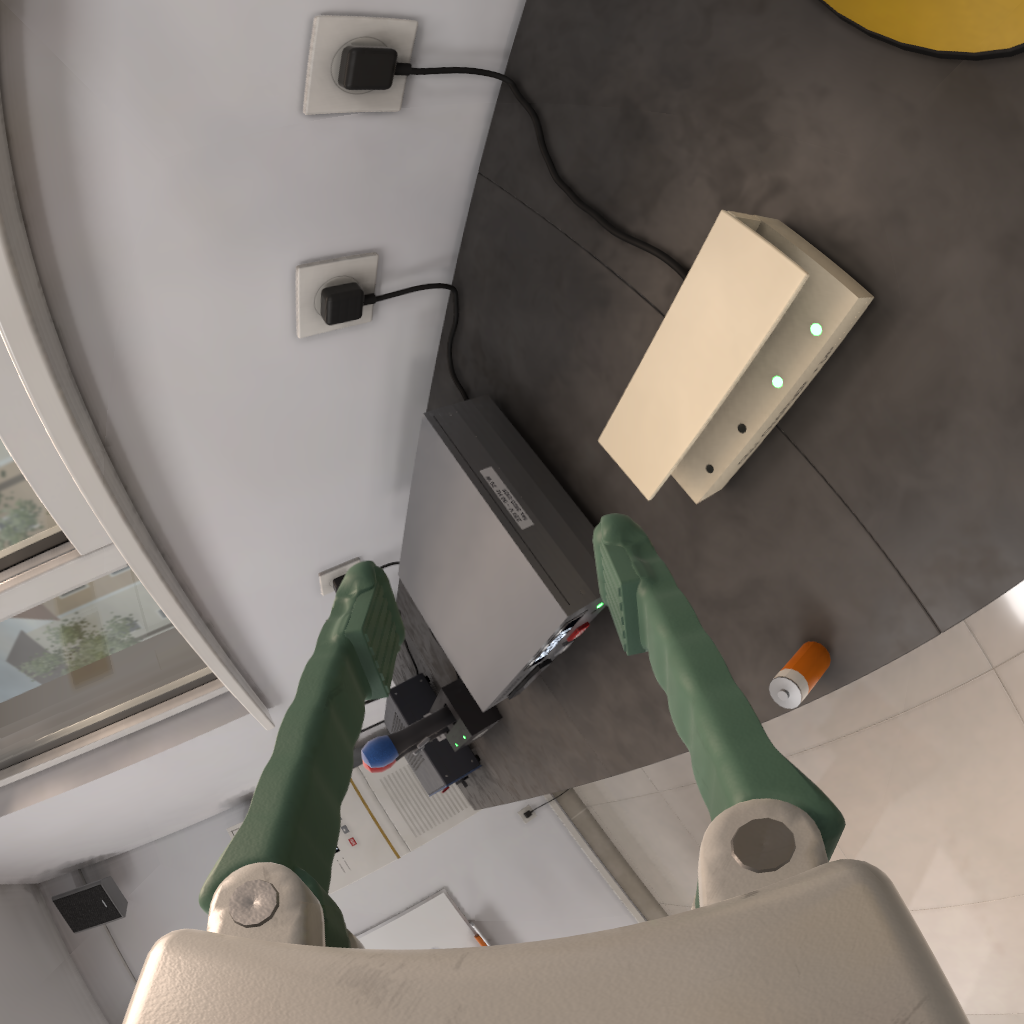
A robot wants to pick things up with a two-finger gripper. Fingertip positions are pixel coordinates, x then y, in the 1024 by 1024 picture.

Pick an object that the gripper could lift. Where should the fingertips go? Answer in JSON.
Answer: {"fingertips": [[779, 649], [828, 691]]}

